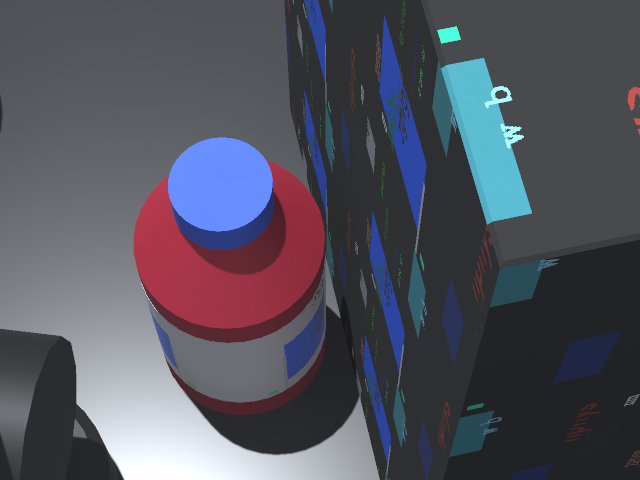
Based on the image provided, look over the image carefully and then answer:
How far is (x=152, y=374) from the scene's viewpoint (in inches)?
20.49

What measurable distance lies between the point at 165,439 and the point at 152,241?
0.103 metres

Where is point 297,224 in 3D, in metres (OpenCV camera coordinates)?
(-0.007, -0.005, 0.435)

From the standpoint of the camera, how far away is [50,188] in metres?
0.552

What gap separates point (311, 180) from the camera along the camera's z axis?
53.3 centimetres

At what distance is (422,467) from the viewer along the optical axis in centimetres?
37.4

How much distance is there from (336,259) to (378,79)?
0.624ft

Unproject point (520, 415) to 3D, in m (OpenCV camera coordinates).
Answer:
(0.042, 0.037, 0.303)

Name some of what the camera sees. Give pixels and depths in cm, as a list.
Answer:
- bottle (234,277): 42.5 cm

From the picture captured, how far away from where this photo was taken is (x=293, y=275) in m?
0.435

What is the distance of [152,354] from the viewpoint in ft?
1.718

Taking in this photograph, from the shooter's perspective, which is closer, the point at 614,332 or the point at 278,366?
the point at 614,332

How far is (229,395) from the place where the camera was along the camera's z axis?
1.621ft

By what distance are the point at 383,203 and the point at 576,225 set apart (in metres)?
0.122

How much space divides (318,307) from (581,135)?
24.3 cm

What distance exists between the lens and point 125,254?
54.0 cm

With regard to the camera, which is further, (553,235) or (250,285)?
(250,285)

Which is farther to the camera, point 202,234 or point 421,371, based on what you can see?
point 202,234
